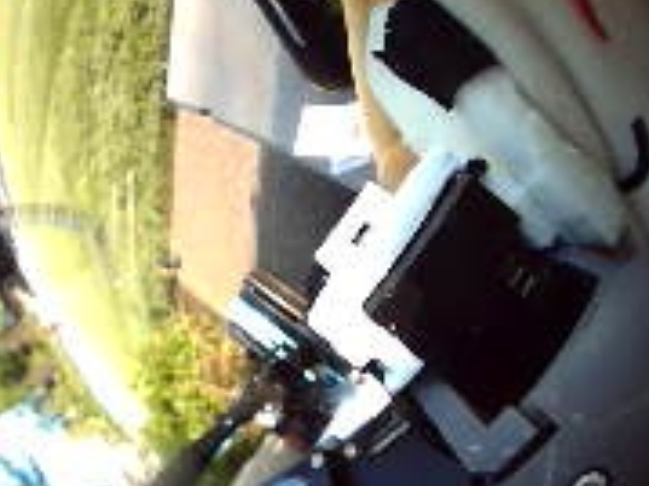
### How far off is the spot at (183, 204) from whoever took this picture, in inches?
62.3

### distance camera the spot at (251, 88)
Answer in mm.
477

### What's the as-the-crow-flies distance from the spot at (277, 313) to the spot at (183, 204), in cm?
144.2

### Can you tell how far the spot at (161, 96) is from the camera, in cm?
123.7

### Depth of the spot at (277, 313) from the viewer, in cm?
44.2

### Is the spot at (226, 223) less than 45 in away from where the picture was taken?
no

